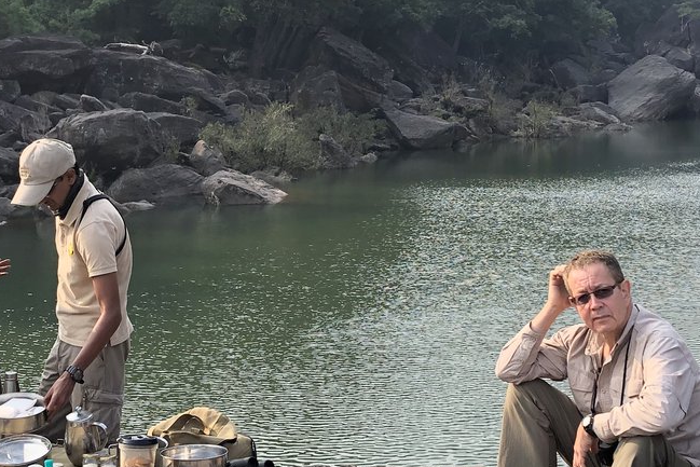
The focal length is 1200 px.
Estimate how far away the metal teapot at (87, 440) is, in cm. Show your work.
Endpoints: (77, 406), (77, 466)
Real size ≈ 25.6 cm
Size in pixels = 466 - 406 = 60 px
Depth = focal length * real size / size in pixels = 1200 * 25.6 / 60 = 512.0 cm
